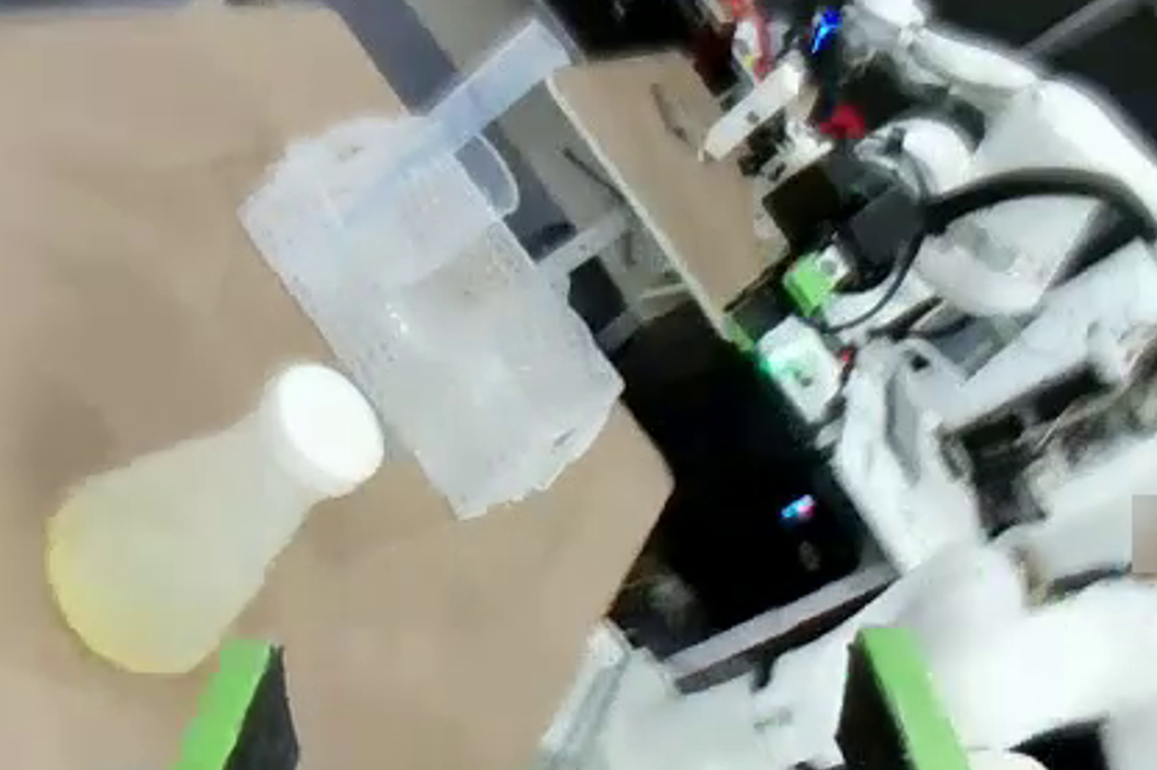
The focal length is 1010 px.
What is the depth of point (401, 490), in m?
0.672
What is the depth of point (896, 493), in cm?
199.8
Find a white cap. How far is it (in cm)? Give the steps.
Pixel: (326, 432)
Opposite edges: (277, 373), (362, 479)
Apparent size = sqrt((362 - 277)**2 + (479 - 373)**2) = 136 px
True size ~ 5.3 cm
Distance = focal length * true size / apparent size = 1010 * 5.3 / 136 = 39.4 cm
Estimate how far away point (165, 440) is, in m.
0.531
